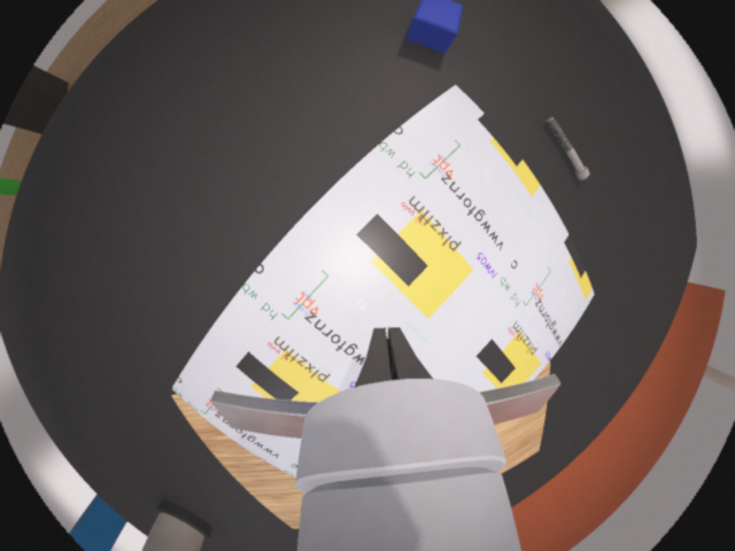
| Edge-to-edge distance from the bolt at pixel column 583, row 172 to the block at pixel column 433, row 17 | 9 cm |
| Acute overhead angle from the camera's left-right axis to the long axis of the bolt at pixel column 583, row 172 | 46 degrees |
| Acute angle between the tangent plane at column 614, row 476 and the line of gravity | 0 degrees |
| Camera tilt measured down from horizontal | 80 degrees |
